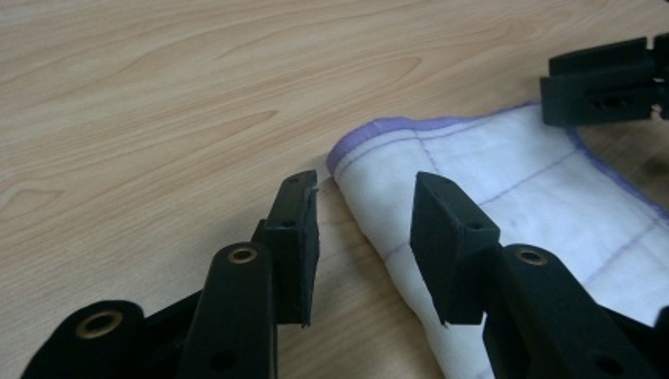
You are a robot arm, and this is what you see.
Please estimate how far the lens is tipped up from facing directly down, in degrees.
33°.
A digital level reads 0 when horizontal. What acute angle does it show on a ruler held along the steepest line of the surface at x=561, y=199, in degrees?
1°.
